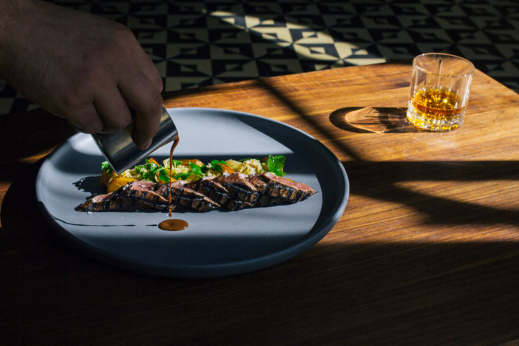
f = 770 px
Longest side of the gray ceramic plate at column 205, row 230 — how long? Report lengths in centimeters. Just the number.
27.2

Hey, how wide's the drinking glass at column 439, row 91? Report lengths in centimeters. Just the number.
8.6

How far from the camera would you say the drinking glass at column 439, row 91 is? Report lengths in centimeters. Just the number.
84.9

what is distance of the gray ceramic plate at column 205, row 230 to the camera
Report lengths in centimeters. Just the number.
67.5

